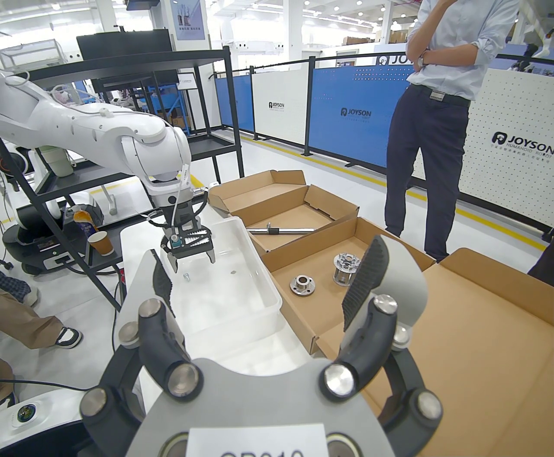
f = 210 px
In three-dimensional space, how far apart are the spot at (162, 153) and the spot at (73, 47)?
Looks like 4.61 m.
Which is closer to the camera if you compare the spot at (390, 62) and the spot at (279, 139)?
Pretty sure it's the spot at (390, 62).
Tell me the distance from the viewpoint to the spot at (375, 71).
I'd say 1.86 m.
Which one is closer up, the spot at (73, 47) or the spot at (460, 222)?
The nearer one is the spot at (460, 222).
